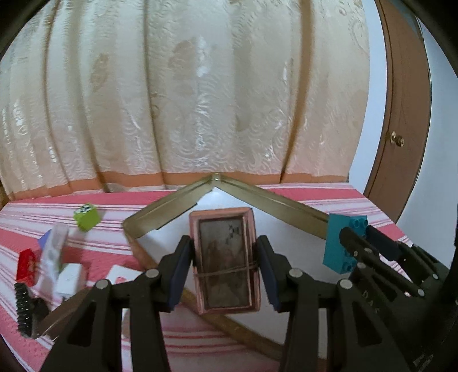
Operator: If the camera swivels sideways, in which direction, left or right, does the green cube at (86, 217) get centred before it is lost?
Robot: Left
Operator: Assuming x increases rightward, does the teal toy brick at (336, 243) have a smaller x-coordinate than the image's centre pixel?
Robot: No
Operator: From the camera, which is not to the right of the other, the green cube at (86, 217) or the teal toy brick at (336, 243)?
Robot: The green cube
